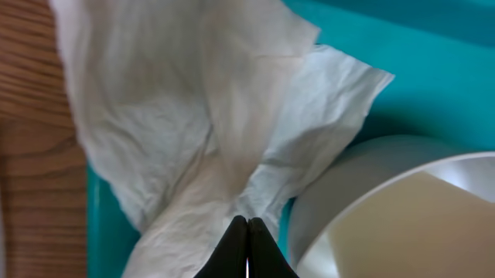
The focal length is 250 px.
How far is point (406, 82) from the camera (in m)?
0.124
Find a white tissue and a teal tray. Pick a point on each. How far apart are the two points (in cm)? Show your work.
White tissue: at (205, 97), depth ≈ 11.8 cm
Teal tray: at (423, 38), depth ≈ 11.6 cm
Difference across the image ≈ 10.5 cm
Depth difference = 11.8 - 11.6 = 0.2 cm
Distance = √(difference across the image² + depth difference²) = √(10.5² + 0.2²) = 10.5 cm
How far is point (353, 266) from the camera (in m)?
0.142
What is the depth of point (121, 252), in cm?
13.9
